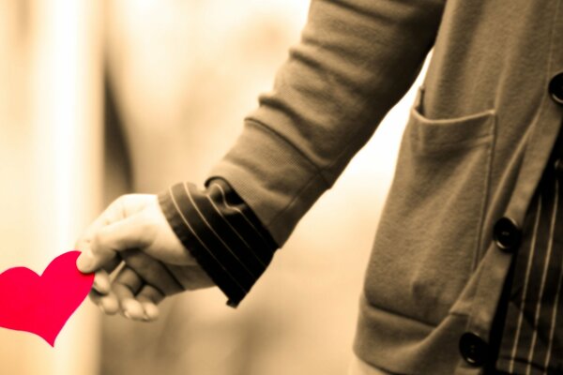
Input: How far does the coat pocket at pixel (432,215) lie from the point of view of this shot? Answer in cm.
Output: About 99.7cm
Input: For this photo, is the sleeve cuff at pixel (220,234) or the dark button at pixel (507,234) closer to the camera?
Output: The dark button
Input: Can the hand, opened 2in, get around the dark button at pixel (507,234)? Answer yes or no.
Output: Yes
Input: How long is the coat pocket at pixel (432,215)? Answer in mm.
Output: About 159mm
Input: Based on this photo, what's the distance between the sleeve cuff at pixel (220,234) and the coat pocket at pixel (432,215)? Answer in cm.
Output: About 20.6cm
